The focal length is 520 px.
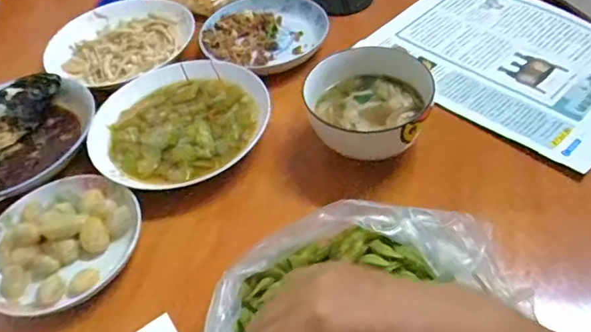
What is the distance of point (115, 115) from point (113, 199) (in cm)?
13.2

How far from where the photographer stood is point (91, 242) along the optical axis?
520mm

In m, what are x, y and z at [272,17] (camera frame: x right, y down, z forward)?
(-0.033, -0.218, 0.746)

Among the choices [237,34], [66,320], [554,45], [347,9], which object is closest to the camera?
[66,320]

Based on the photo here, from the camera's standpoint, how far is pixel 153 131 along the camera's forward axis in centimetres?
61.5

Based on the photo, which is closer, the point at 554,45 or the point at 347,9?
the point at 554,45

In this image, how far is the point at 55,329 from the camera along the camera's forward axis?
49.7 cm

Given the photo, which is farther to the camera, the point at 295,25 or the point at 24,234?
the point at 295,25

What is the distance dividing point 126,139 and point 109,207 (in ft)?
0.33

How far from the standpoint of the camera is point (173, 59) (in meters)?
0.71

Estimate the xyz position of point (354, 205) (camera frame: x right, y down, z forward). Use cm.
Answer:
(5.1, 3.4, 44.6)

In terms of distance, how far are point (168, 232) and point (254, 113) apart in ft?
0.54

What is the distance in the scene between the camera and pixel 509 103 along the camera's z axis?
590 mm

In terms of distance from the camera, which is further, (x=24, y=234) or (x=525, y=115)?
(x=525, y=115)

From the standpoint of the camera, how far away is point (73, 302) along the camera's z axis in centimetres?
49.4

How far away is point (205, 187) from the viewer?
57.4 centimetres

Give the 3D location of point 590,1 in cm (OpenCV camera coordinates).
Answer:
(50.7, -28.2, 84.5)

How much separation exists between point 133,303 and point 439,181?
33.1 cm

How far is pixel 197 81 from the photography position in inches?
26.07

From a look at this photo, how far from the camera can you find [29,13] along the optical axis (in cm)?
116.6

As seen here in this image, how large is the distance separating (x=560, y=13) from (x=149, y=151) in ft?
1.91

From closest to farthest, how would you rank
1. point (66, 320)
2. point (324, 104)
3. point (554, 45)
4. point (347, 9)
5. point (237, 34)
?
1. point (66, 320)
2. point (324, 104)
3. point (554, 45)
4. point (237, 34)
5. point (347, 9)
